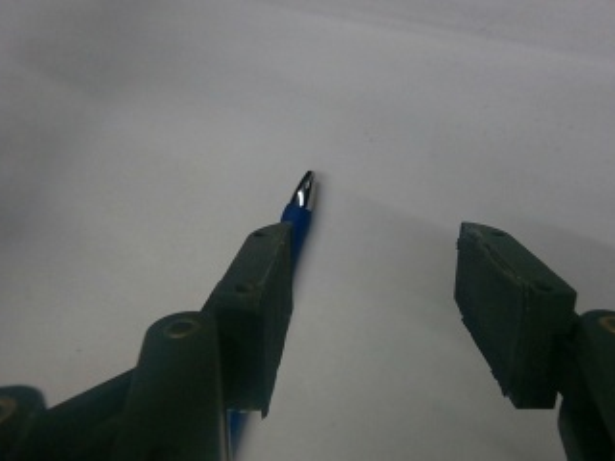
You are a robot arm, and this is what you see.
Question: Could you estimate how far pixel 273,350 is from the camera?
[A] 80 mm
[B] 173 mm
Answer: A

Question: Is it the case that pixel 250,310 lies farther from the camera than pixel 333,385?
[A] No
[B] Yes
Answer: A

Question: Figure out whether pixel 285,77 or pixel 592,33 is nearer the camera.
[A] pixel 285,77
[B] pixel 592,33
Answer: B

Question: Estimate depth: pixel 373,104.
[A] 172 mm
[B] 122 mm
Answer: A

Question: What depth does the camera see pixel 452,244 at?
[A] 102 mm
[B] 146 mm
Answer: B

Question: Can you estimate how far pixel 592,33 is from pixel 250,310?
[A] 278 mm
[B] 156 mm
Answer: B

